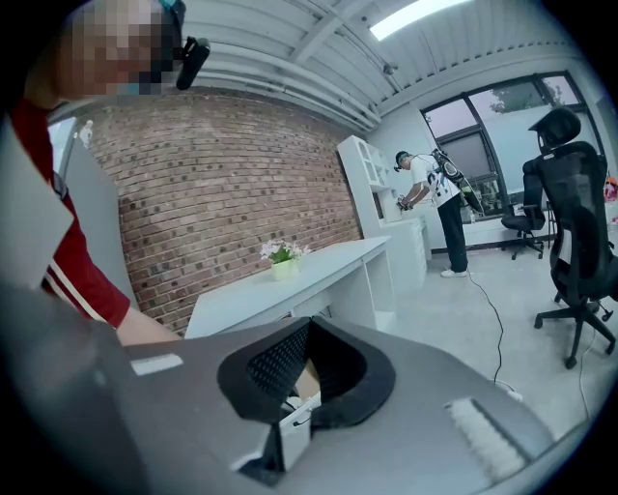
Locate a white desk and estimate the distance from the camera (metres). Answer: (x=338, y=266), 0.65 m
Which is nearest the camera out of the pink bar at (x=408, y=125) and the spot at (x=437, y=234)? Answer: I can't spot any pink bar.
